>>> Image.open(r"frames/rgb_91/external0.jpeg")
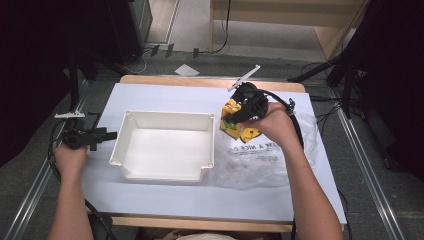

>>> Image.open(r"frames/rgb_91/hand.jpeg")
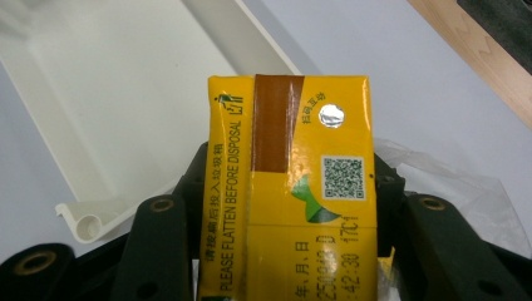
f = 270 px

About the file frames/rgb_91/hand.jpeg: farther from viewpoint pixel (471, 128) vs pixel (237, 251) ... Pixel (471, 128).
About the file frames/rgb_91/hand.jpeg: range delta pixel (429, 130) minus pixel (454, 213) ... 8.2 inches.
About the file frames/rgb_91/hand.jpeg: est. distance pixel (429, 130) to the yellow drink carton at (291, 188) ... 10.2 inches.
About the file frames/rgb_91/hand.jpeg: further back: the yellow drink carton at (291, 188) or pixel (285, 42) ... Pixel (285, 42).
